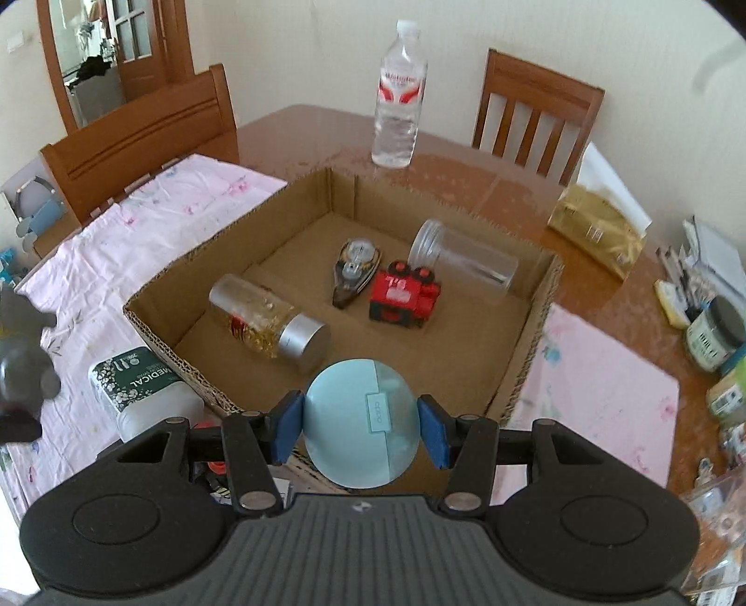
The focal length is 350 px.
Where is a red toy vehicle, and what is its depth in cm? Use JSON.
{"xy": [405, 295], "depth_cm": 26.5}
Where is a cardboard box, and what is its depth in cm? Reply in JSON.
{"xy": [472, 354], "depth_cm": 26.7}
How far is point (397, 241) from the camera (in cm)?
35.0
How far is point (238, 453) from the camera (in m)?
0.074
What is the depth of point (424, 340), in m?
0.274
